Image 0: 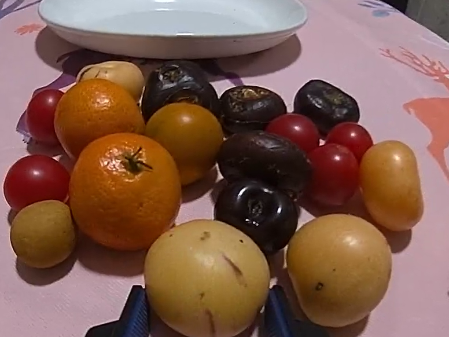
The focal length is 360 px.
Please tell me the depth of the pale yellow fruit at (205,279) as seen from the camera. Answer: Around 10.4 cm.
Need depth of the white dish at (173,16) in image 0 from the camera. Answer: Close to 33.0 cm.
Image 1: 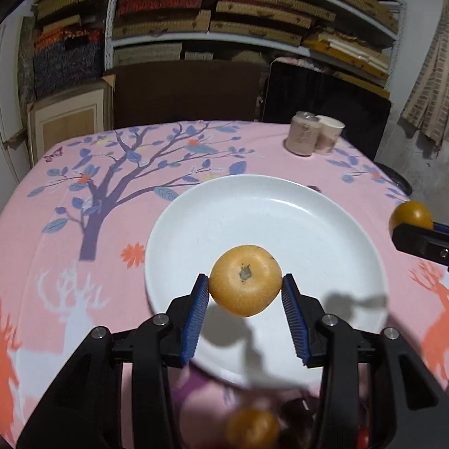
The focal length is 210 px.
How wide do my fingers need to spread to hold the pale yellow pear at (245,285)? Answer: Around 4.2 cm, I'd say.
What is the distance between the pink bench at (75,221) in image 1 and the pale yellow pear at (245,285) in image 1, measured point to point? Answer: The distance is about 26.3 cm.
